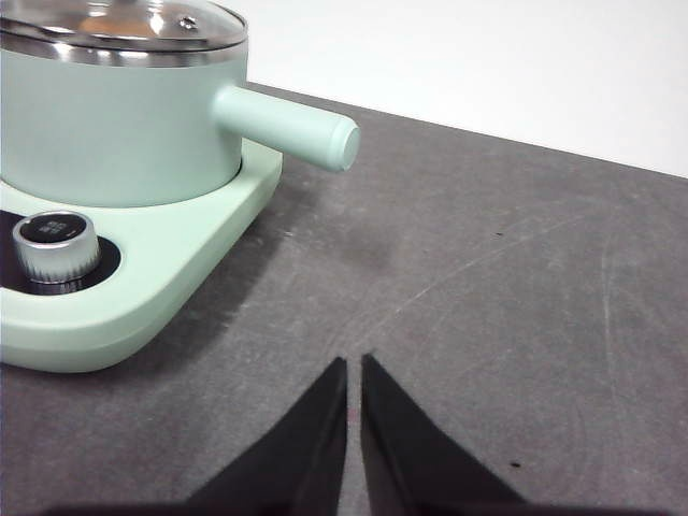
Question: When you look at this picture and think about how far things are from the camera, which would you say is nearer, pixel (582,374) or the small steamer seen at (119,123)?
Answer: small steamer seen at (119,123)

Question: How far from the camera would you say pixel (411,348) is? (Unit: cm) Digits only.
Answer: 31

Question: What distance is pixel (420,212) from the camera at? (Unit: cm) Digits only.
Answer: 46

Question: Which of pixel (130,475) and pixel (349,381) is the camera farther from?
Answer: pixel (349,381)

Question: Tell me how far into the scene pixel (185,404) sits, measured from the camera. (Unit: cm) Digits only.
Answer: 24

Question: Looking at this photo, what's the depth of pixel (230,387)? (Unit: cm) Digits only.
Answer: 26

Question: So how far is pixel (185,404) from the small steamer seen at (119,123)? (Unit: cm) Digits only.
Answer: 15

